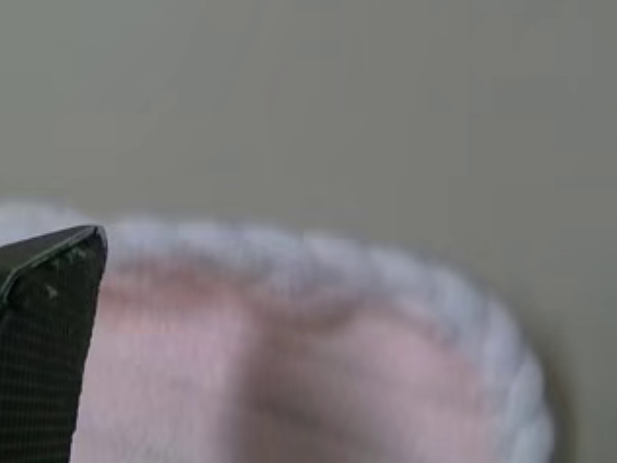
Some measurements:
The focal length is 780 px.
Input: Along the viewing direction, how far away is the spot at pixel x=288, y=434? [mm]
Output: Around 133 millimetres.
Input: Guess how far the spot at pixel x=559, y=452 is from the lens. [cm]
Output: That's 13.1 centimetres.
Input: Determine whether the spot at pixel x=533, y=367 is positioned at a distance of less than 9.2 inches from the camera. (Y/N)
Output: Y
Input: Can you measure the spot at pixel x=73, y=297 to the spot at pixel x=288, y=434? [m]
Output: Straight line: 0.056 metres.
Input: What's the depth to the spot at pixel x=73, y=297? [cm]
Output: Around 8.9 centimetres.
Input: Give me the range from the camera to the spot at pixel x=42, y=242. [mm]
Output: 92 millimetres, roughly.
